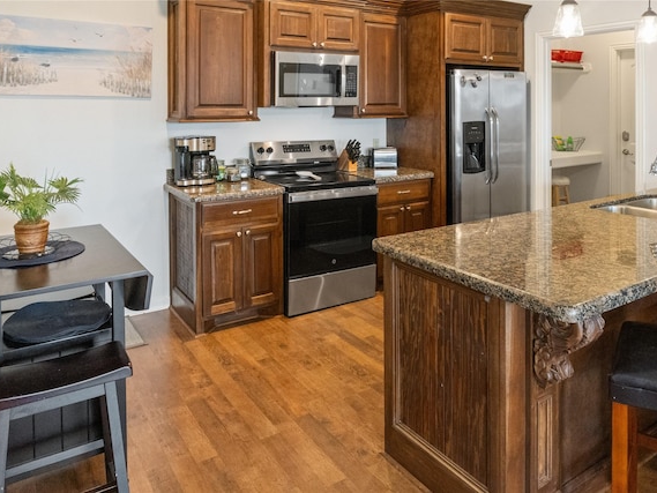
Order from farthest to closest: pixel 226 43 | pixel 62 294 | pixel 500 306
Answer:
pixel 226 43, pixel 62 294, pixel 500 306

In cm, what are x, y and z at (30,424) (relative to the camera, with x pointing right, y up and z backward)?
(-107, -64, -201)

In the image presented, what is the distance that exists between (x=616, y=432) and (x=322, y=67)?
10.7 ft

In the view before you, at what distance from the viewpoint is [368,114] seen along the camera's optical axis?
178 inches

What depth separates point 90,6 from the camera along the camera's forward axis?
3.60m

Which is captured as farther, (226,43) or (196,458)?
(226,43)

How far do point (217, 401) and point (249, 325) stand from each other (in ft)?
3.59

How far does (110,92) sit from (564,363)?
10.9ft

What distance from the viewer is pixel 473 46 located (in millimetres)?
4527

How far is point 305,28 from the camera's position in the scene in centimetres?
404

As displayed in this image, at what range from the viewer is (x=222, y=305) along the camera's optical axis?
147 inches

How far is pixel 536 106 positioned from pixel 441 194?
4.03 ft

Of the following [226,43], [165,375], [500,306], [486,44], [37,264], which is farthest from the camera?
[486,44]

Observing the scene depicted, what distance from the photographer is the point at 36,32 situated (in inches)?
135

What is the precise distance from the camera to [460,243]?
6.80 ft

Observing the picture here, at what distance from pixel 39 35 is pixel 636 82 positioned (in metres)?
4.08

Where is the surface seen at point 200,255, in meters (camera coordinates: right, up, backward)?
(-0.83, -0.06, -3.61)

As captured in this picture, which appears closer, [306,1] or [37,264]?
[37,264]

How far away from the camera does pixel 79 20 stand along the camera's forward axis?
3.56 meters

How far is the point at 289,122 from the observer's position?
449 cm

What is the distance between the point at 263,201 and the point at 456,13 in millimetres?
2220

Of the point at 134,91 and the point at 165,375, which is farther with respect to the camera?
the point at 134,91

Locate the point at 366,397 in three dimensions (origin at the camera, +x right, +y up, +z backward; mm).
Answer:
(194, -770, -2818)
